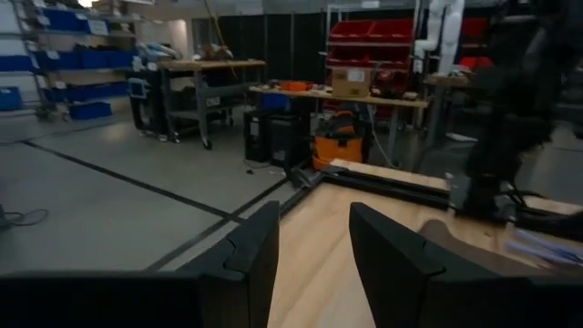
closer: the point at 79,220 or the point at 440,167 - The point at 79,220.
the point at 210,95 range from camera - 3.6 m.
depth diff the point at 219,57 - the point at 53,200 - 1.5 m.
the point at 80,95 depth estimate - 4.8 m.
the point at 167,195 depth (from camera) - 2.5 m.
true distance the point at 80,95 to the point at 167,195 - 3.7 m.
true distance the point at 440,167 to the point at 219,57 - 3.0 m.
